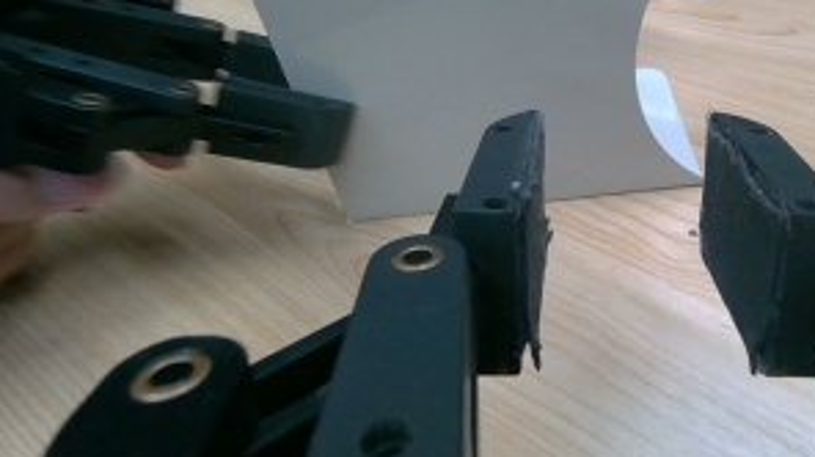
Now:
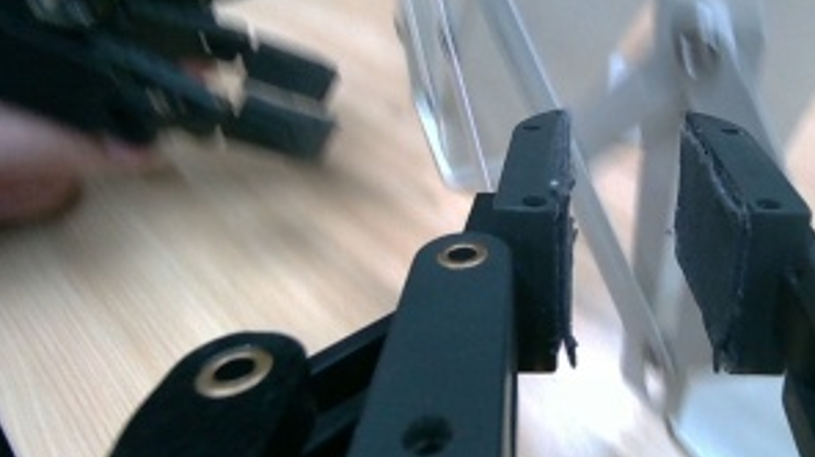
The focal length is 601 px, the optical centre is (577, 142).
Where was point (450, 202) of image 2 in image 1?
hidden
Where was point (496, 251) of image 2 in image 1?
on the gripper
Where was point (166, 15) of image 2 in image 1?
moved
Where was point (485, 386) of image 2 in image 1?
on the gripper
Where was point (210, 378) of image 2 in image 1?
on the gripper
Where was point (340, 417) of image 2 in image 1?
on the gripper
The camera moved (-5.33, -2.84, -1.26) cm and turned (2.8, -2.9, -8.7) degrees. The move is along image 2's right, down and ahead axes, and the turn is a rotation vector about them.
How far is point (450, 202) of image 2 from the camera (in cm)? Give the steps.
Match in image 1: hidden, so can't triangulate
Depth by eye ≈ 28.3 cm
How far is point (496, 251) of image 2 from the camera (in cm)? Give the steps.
Match in image 1: it moves with the camera, so can't triangulate
Depth by eye ≈ 7.3 cm
